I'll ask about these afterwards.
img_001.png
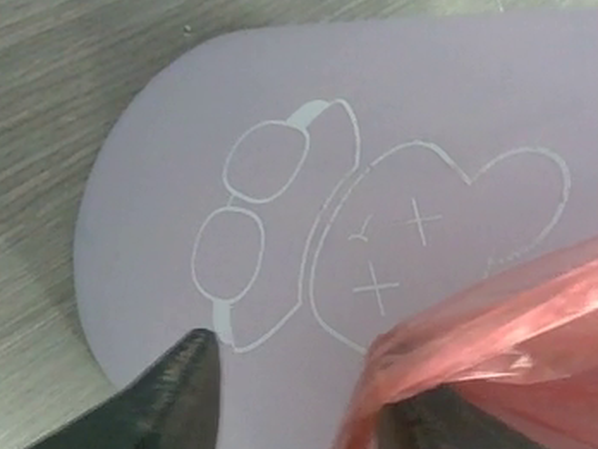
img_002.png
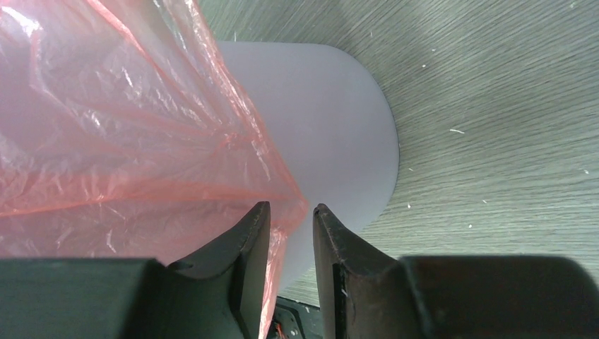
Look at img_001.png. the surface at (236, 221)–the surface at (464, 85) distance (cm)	7.5
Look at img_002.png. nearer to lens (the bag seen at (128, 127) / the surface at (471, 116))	bag seen at (128, 127)
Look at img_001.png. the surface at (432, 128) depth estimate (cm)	17.2
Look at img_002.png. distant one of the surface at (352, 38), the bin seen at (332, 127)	surface at (352, 38)
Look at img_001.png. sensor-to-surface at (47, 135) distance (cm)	27.4
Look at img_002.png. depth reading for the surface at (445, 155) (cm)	21.7
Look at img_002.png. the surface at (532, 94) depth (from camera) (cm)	16.7
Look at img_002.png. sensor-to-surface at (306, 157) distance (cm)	18.6
